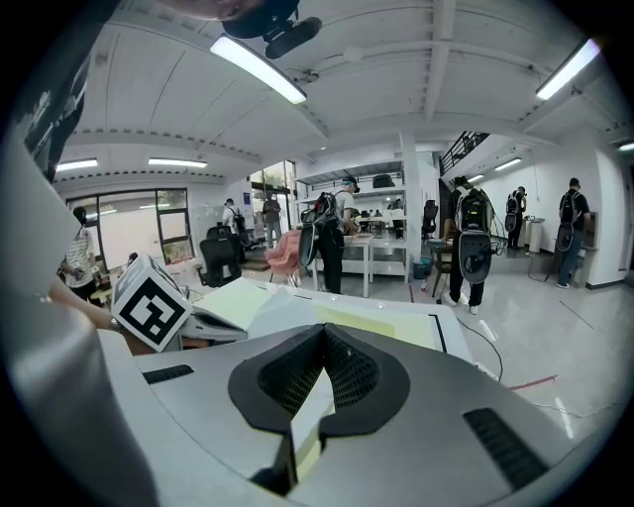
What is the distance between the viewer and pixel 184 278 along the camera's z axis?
2.782 m

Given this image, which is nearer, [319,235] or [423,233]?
[319,235]

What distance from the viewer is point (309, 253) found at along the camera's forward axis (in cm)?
145.3

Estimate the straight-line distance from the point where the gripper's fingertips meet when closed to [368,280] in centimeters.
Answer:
184.1

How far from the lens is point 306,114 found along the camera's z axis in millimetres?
1846

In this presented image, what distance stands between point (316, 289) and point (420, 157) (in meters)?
9.490

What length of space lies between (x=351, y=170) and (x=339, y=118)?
108.1cm

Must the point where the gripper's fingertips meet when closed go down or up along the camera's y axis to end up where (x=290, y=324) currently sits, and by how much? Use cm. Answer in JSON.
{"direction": "down", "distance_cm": 7.7}

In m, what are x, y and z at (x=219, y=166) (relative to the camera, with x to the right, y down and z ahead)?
(-2.905, -2.421, 3.335)

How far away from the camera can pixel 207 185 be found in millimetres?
3848

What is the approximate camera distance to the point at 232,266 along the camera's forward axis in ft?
5.867

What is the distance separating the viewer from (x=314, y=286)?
245.3 centimetres

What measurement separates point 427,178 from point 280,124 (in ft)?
13.967

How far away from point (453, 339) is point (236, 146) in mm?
4084

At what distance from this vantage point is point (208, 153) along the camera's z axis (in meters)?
2.517

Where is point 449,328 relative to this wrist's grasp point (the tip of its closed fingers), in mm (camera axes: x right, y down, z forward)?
(278, 109, 141)

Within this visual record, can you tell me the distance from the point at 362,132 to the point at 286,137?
1.543m

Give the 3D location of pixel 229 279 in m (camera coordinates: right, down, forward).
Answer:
(-1.241, 0.346, 1.766)

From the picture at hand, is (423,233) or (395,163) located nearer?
(395,163)

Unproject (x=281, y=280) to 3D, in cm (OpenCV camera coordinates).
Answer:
(-79.3, 51.8, 275.7)

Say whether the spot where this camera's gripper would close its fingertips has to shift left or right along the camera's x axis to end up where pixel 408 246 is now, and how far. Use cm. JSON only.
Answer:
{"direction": "right", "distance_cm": 137.5}

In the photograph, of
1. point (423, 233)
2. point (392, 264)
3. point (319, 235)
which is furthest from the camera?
point (423, 233)

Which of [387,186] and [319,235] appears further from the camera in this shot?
[387,186]

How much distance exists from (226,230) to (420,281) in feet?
9.377

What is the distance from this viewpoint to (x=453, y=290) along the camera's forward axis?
1430mm

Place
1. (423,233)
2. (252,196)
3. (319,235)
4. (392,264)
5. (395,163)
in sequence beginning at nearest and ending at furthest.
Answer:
(319,235) → (395,163) → (392,264) → (423,233) → (252,196)

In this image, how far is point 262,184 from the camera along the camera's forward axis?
5.720 meters
